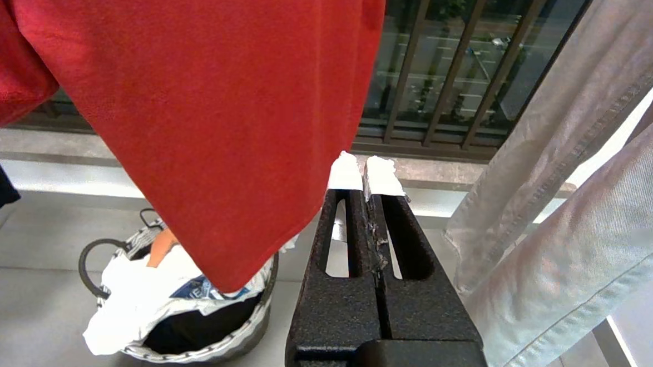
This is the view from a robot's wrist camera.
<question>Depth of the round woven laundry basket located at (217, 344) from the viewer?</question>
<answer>Approx. 71 centimetres.</answer>
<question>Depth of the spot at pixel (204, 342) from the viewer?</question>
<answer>Approx. 74 centimetres.</answer>
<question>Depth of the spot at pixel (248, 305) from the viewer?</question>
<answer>Approx. 75 centimetres.</answer>
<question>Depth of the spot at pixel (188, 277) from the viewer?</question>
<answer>Approx. 73 centimetres.</answer>
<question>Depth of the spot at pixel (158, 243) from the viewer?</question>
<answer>Approx. 78 centimetres.</answer>
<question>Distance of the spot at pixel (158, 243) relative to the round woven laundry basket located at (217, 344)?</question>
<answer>Approx. 25 centimetres.</answer>
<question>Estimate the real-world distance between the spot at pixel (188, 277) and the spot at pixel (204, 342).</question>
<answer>Approx. 14 centimetres.</answer>
